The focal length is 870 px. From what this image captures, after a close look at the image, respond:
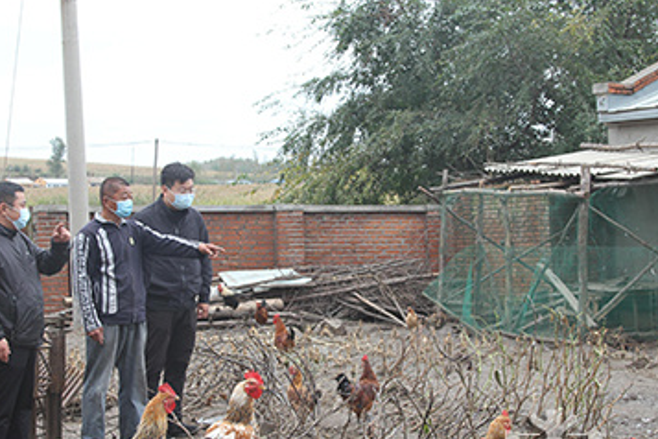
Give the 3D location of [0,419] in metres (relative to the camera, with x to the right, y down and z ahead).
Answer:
(-2.02, 1.23, 5.28)

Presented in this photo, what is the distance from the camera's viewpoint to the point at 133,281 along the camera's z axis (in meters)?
6.00

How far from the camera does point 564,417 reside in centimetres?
568

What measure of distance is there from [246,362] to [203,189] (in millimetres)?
16799

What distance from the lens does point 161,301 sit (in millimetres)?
6496

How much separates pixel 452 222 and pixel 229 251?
152 inches

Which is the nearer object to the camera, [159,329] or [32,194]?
[159,329]

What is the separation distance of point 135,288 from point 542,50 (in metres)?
13.4

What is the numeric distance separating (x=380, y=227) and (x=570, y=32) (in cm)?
568

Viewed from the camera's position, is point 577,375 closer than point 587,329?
Yes

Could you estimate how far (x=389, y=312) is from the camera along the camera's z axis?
14380 millimetres

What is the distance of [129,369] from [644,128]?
11906 millimetres

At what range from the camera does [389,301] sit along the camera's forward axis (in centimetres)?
1472

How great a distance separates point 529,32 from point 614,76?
7.71ft

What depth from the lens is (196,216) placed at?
22.5ft

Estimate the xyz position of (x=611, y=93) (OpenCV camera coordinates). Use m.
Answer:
(5.01, -2.25, 15.61)

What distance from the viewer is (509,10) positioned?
1798cm

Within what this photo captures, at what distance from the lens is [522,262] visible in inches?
459

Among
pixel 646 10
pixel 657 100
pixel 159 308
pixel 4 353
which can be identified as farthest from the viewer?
pixel 646 10

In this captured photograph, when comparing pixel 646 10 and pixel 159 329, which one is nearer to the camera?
pixel 159 329

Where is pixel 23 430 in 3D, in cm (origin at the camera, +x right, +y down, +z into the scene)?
(-193, 133, 539)

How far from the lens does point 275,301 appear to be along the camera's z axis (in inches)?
550

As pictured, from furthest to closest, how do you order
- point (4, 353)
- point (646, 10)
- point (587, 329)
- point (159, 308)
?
point (646, 10) > point (587, 329) > point (159, 308) > point (4, 353)
